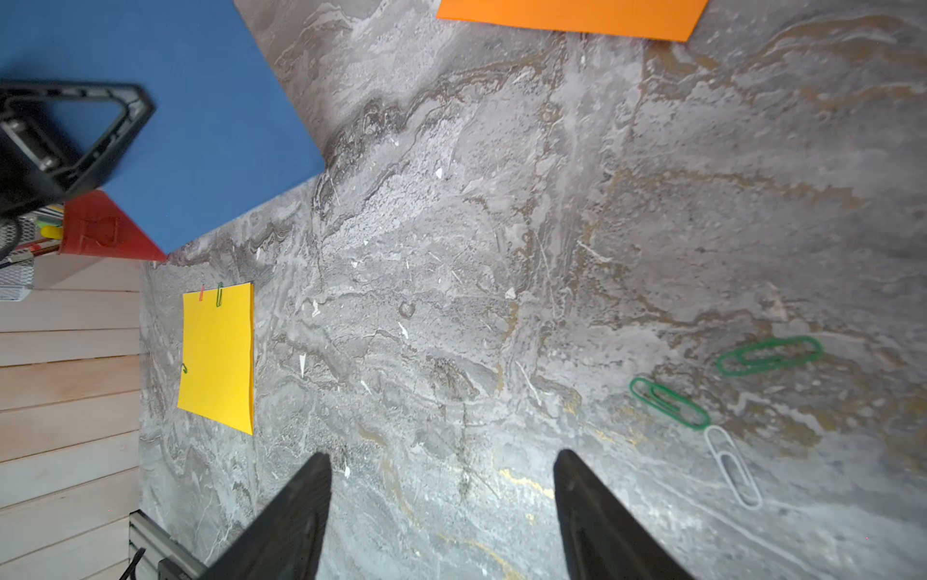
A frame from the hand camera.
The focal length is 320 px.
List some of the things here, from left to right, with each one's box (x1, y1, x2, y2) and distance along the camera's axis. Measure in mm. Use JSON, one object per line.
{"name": "blue paper", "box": [0, 0, 324, 253], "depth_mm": 233}
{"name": "yellow paper", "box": [178, 283, 253, 435], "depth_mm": 396}
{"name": "green paper clip", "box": [629, 377, 711, 431], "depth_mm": 135}
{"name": "green paper clip", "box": [716, 336, 824, 377], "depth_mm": 122}

